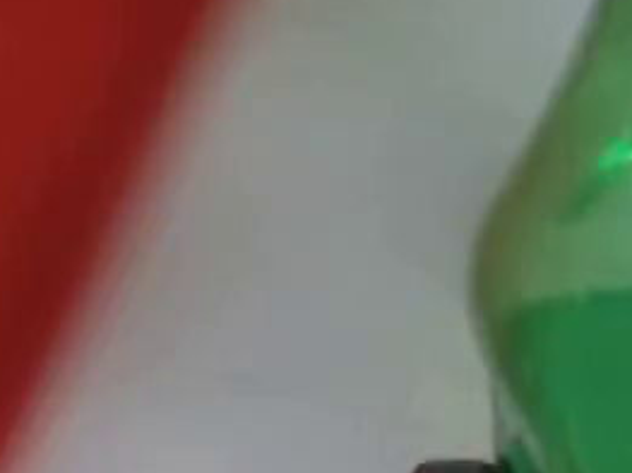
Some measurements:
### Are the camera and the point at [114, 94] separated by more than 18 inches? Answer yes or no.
no

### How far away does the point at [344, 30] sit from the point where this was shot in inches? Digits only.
8.7

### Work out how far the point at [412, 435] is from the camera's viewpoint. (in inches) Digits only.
9.0

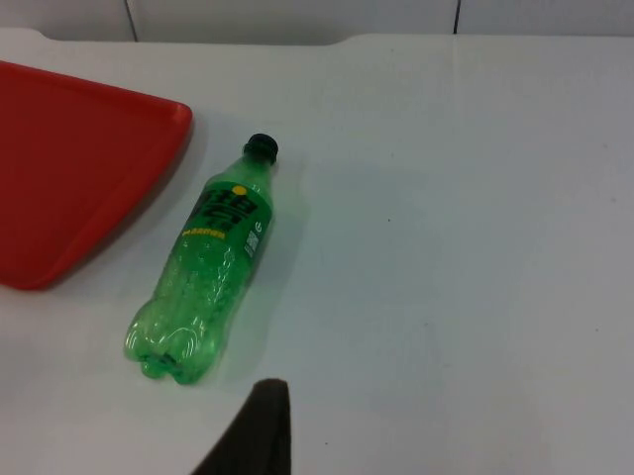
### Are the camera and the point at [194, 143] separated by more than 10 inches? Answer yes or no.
yes

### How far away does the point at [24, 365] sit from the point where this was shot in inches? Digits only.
17.7

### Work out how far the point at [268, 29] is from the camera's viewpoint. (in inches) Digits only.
29.1

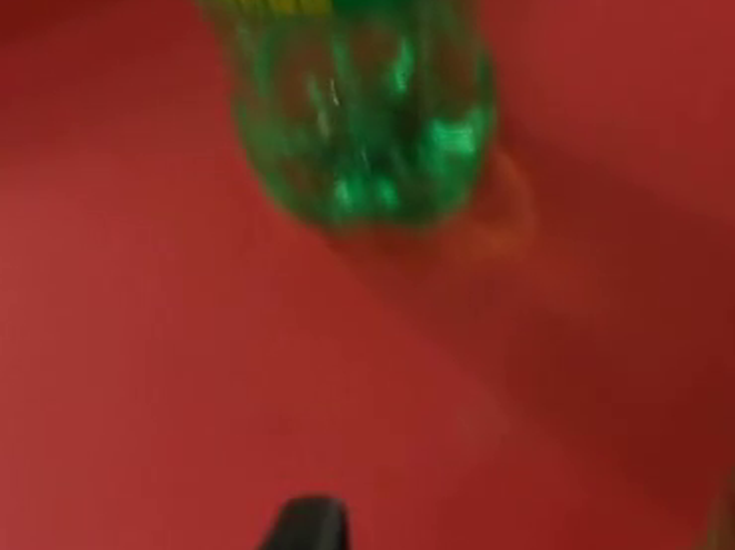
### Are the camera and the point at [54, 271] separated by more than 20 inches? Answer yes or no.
no

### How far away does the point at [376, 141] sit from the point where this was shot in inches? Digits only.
9.6

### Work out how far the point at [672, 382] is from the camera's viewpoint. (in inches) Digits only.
10.2

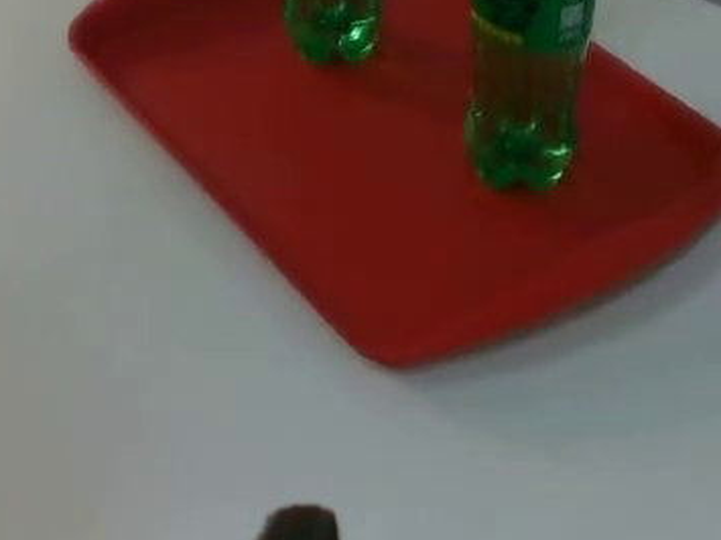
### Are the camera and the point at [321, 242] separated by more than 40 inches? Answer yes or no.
no

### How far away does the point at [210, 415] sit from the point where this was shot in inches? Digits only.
22.0

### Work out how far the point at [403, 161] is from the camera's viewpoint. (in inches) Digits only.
26.8

